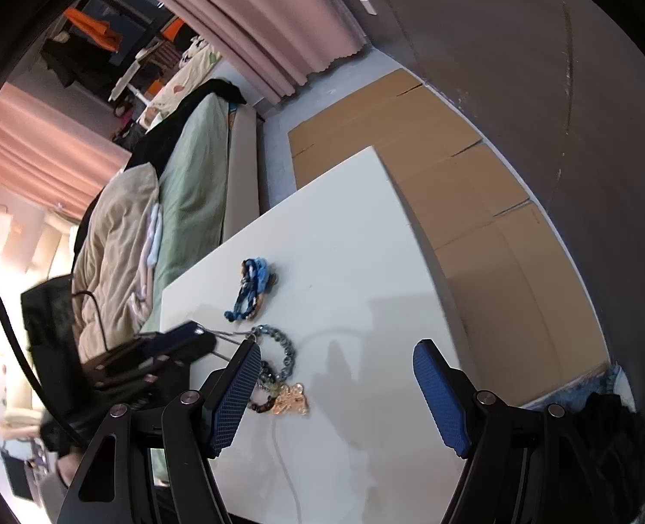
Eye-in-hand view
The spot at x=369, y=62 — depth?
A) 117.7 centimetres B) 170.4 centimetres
A
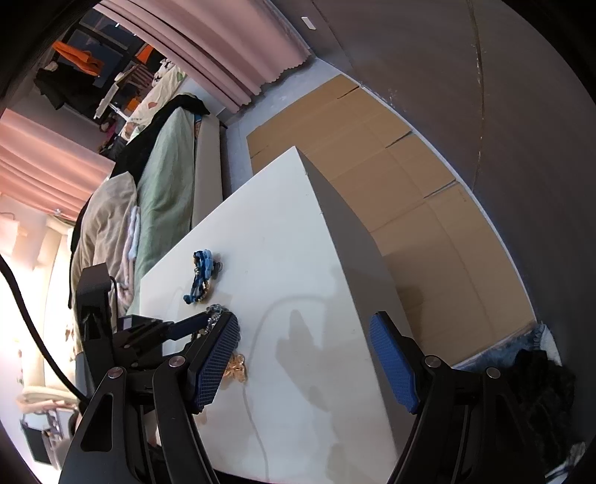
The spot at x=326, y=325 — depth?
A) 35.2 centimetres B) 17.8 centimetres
B
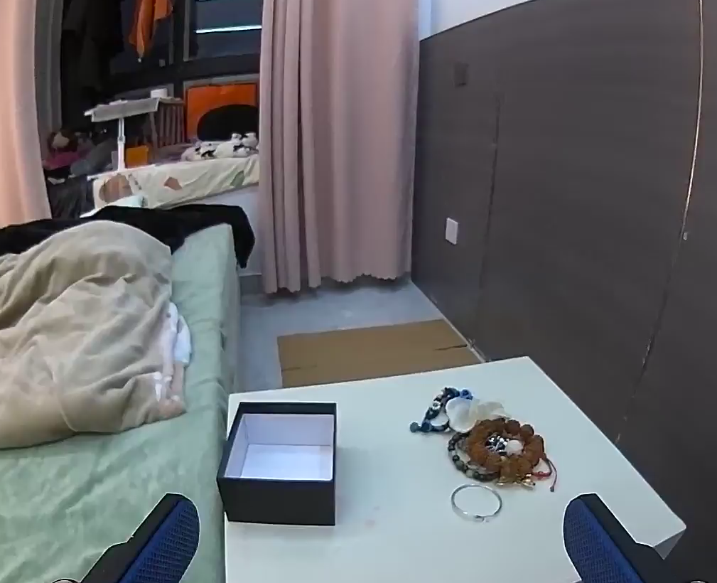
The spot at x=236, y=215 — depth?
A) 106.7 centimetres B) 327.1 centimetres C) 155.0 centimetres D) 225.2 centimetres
C
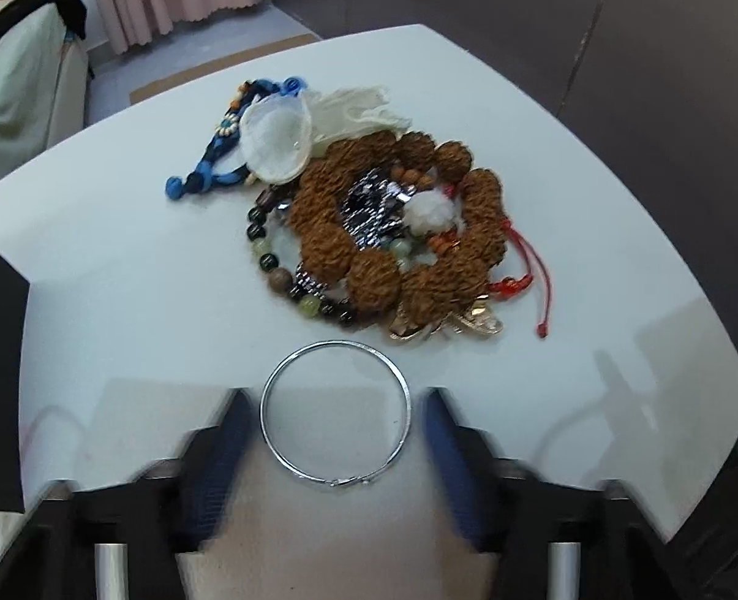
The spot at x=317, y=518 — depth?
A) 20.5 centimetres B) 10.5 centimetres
B
